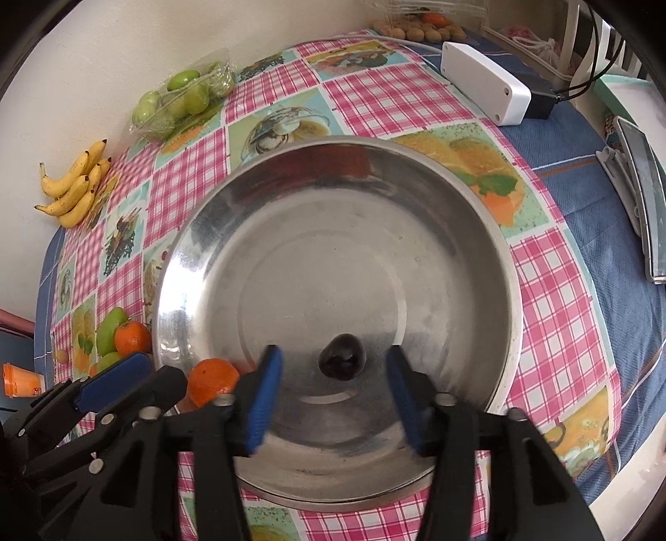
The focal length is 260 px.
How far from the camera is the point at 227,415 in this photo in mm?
70

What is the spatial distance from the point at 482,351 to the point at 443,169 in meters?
0.11

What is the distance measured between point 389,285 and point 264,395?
101 mm

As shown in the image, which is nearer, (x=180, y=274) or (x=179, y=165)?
(x=180, y=274)

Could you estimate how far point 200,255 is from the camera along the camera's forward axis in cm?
18.1

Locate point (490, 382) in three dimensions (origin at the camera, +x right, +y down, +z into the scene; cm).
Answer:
(7.9, 4.8, 10.3)

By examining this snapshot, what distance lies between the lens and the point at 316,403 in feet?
0.49

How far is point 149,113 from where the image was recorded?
246 mm

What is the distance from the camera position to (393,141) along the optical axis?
0.18 m

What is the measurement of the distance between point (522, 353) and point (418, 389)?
0.10 m

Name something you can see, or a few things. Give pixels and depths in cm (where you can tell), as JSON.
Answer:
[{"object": "dark plum", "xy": [341, 361], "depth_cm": 12.9}, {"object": "phone stand", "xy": [622, 182]}]

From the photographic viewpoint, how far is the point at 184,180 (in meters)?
0.24

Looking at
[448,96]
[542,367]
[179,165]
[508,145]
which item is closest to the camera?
[542,367]

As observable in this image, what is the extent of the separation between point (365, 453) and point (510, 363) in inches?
3.80

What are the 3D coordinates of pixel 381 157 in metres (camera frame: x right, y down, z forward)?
(0.033, -0.085, 0.152)

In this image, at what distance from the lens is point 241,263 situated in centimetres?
18.6

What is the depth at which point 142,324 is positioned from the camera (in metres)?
0.18

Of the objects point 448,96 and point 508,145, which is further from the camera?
point 448,96
